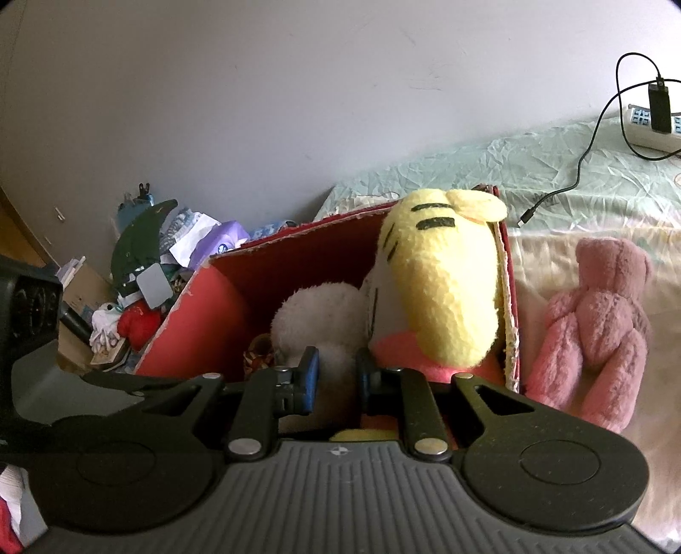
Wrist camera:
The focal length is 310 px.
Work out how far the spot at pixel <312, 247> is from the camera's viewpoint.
roughly 26.9 cm
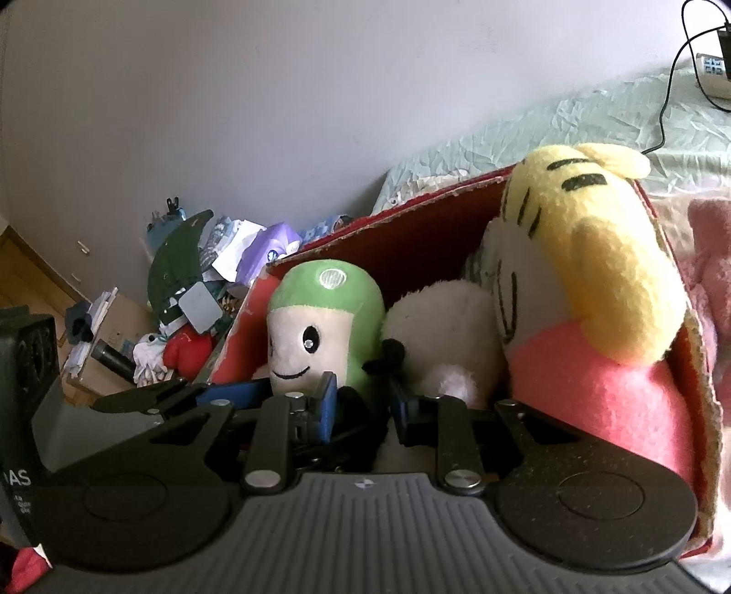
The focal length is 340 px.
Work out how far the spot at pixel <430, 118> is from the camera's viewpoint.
roughly 52.8 cm
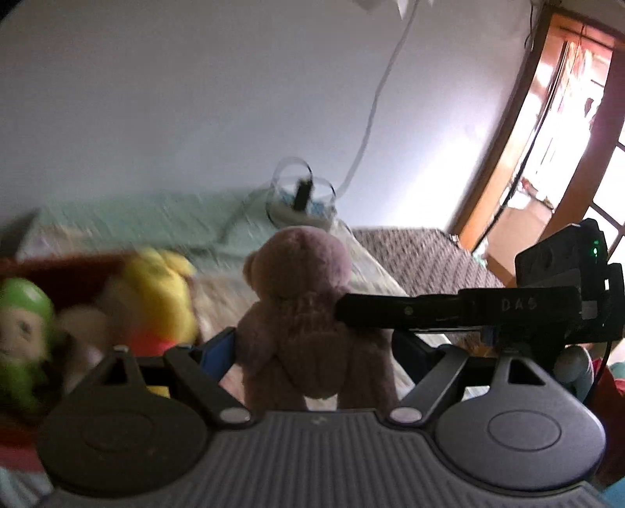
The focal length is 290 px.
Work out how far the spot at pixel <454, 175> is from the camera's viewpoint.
roughly 118.9 cm
